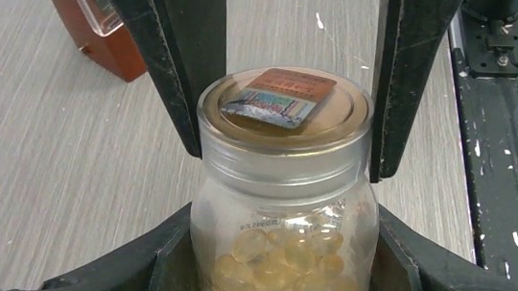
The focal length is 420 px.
how far sideways is the brown metronome from the tool tip
Give it in mm.
Answer: left 199 mm
How far in the gripper's pointing direction does the brown metronome lie beyond the fingertips (mm)?
Answer: 296 mm
Find the distance between the bottle and the camera. Give it in mm.
Answer: 89 mm
